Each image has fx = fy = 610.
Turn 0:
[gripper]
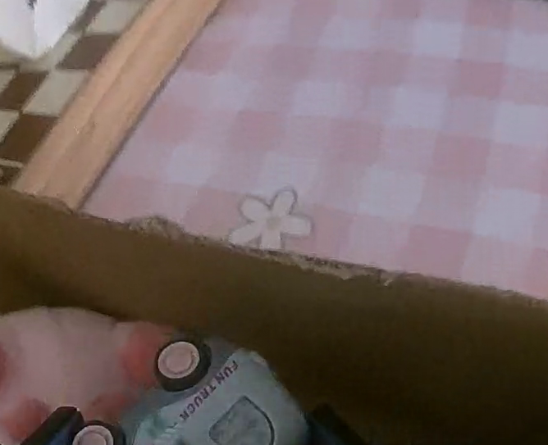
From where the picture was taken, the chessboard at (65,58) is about 32.0 centimetres away.
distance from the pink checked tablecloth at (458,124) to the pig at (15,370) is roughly 22.2 centimetres
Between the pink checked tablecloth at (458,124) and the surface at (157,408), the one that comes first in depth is the surface at (157,408).
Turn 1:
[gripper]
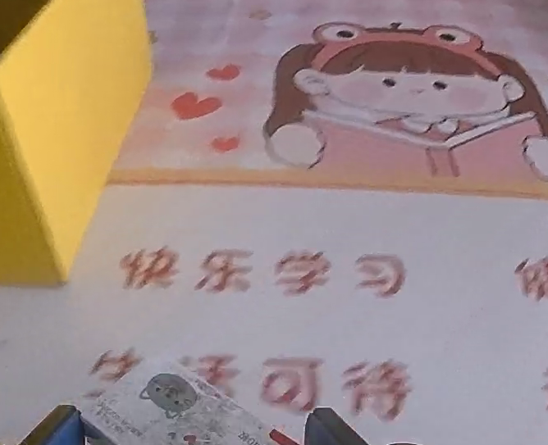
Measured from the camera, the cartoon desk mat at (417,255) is 30.7 centimetres away.
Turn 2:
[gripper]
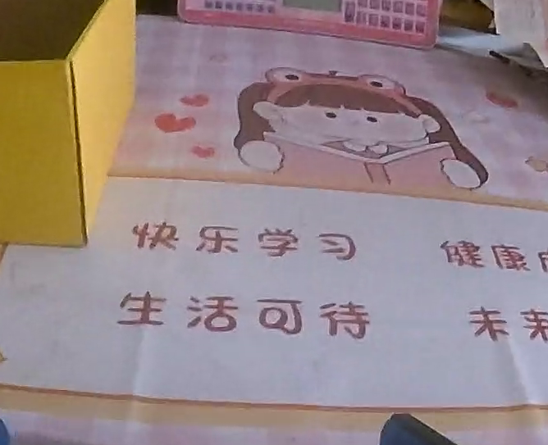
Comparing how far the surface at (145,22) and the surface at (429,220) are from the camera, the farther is the surface at (145,22).
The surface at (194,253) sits 36.5 centimetres from the camera.
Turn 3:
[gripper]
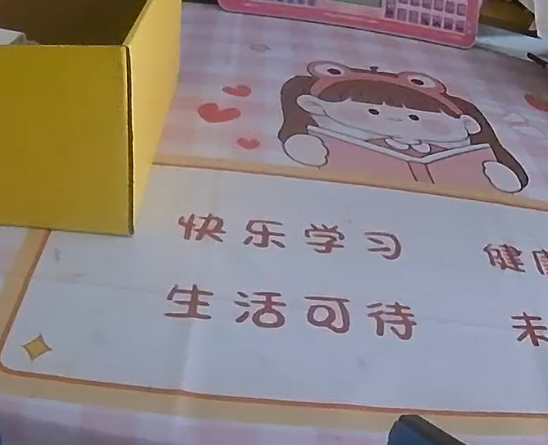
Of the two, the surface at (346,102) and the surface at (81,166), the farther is the surface at (346,102).
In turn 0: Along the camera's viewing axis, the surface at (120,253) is 15.9 centimetres out.
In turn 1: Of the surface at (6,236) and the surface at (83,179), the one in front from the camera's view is the surface at (6,236).
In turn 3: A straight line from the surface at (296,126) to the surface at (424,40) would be 32.0 centimetres long.
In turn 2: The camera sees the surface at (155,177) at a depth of 42.6 centimetres.
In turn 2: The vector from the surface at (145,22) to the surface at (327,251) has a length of 45.2 centimetres.
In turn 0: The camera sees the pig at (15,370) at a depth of 17.3 centimetres.
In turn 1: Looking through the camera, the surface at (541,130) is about 39.2 centimetres away.
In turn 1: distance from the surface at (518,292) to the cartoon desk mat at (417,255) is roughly 5.6 centimetres
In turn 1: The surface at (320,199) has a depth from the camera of 33.8 centimetres.
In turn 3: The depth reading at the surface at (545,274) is 38.6 centimetres.
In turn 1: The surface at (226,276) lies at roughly 29.7 centimetres from the camera.
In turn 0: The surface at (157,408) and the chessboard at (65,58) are 25.3 centimetres apart.
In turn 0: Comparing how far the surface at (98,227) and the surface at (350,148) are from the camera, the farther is the surface at (350,148).
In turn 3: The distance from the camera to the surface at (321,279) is 35.1 centimetres.
